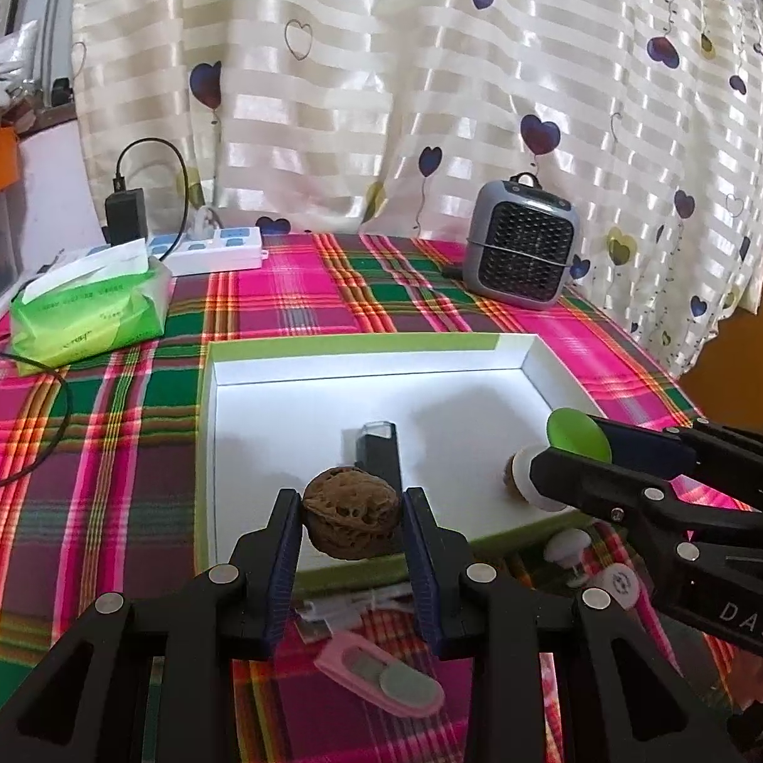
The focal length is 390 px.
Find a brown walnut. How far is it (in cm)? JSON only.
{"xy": [352, 519], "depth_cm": 10.7}
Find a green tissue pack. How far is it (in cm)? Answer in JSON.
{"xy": [90, 311], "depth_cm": 24.6}
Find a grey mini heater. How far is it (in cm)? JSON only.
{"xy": [523, 255], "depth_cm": 35.2}
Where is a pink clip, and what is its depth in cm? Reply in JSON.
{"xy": [382, 672], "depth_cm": 11.6}
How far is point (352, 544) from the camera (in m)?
0.110
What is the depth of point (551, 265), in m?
0.352
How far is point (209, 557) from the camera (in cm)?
14.2
